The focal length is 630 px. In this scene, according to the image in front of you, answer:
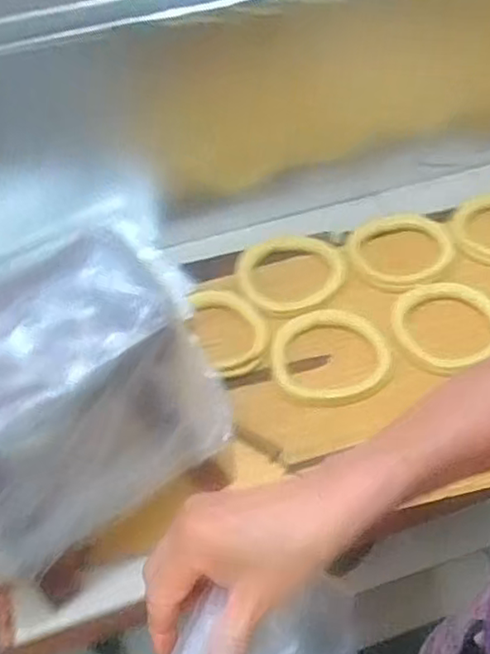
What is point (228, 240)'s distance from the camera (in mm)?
1047

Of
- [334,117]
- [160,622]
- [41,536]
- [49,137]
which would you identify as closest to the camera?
[160,622]

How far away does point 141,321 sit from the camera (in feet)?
1.769

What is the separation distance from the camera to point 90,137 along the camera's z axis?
2.970 ft

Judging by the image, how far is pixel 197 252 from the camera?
3.353 feet

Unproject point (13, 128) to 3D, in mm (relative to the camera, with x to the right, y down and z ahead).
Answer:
(-274, -232, 847)

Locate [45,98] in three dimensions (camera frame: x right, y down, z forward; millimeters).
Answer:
(-232, -266, 837)

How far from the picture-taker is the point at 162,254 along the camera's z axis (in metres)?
0.990

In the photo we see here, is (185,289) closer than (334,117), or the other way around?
(185,289)

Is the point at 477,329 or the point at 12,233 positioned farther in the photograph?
the point at 12,233

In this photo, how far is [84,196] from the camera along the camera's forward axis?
92.0 centimetres

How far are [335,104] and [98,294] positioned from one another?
66.2 cm

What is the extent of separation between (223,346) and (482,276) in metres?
0.370

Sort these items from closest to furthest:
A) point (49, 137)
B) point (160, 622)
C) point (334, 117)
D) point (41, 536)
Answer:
point (160, 622)
point (41, 536)
point (49, 137)
point (334, 117)

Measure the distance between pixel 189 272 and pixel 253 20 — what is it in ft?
1.061

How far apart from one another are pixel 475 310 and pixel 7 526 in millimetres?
605

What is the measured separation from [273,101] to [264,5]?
0.660 ft

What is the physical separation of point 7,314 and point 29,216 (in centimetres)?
41.7

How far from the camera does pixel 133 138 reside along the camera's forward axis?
943 millimetres

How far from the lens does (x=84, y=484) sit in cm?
56.3

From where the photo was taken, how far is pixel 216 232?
1.037m

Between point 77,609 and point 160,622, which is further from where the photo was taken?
point 77,609

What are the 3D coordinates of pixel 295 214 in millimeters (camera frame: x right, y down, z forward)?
(85, -173, 1041)
